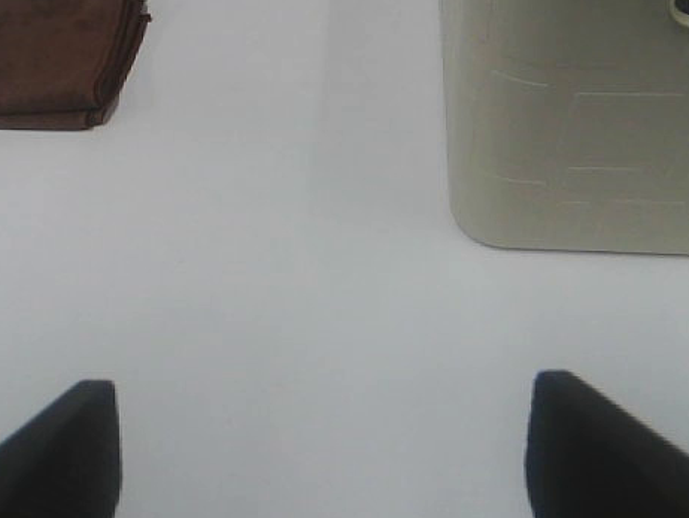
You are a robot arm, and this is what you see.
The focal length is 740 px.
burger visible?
No
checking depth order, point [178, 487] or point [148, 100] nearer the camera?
Point [178, 487]
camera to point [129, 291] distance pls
About 43.3 centimeters
